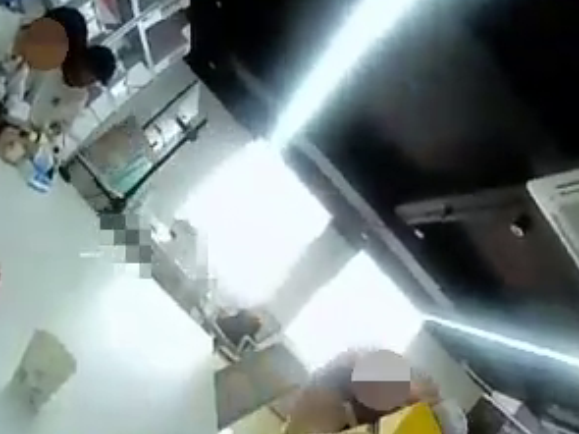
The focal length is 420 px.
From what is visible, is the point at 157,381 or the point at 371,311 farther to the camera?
the point at 371,311

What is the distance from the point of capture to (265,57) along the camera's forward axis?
4.038 meters

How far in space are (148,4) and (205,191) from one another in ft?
8.115

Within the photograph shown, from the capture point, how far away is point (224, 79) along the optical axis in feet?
16.848

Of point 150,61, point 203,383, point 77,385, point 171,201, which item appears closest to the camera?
point 77,385

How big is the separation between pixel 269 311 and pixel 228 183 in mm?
1633

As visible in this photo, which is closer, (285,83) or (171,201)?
(285,83)

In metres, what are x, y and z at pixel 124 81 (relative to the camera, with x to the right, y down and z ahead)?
(-1.861, -1.463, 4.131)

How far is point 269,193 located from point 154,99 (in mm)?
1912

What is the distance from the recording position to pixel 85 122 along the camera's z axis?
404.3cm

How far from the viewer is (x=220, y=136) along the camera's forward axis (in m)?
5.267

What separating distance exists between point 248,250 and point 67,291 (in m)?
4.262

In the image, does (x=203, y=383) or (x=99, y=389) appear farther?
(x=203, y=383)

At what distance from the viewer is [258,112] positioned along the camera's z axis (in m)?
5.177

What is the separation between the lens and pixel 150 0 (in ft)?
10.308

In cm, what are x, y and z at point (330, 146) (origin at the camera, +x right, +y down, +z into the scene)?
(40.7, -73.0, 427.3)

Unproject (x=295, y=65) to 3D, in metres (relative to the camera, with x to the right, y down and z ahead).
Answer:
(-0.005, -1.398, 3.719)

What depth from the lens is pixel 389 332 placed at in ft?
17.246

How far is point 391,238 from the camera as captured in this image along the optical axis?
471.1 centimetres

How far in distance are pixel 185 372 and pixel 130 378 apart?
0.361m

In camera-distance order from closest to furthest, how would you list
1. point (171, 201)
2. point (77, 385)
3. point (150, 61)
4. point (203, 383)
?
point (77, 385), point (203, 383), point (150, 61), point (171, 201)

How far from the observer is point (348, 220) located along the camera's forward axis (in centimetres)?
530.3

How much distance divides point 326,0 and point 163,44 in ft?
6.998
